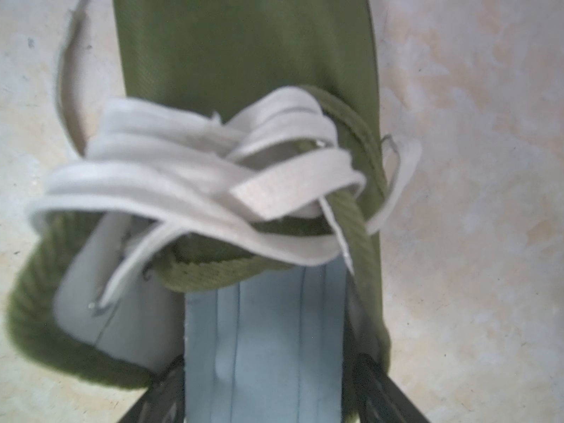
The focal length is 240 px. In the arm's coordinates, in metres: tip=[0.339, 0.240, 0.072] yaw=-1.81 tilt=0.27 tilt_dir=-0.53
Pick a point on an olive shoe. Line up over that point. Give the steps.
Olive shoe: at (243, 48)
Going straight down, the gripper lands at: (268, 286)
Offset right in the picture ~ -0.012 m
Offset up in the picture ~ 0.117 m
Picture right, in the arm's axes = (cos(yaw), sin(yaw)) = (cos(-1.81), sin(-1.81)) = (-0.237, -0.972)
Picture up, in the arm's axes = (-sin(yaw), cos(yaw)) = (0.972, -0.237)
Move = offset right * picture right + offset up * picture up = -0.012 * (-0.237, -0.972) + 0.117 * (0.972, -0.237) = (0.117, -0.016) m
Target = tip + move = (0.339, 0.240) + (0.117, -0.016) = (0.456, 0.224) m
Length of the move = sqrt(0.117**2 + (-0.016)**2) = 0.118 m
Lined up before the move (within 0.02 m)? 0.118 >= 0.02, so no
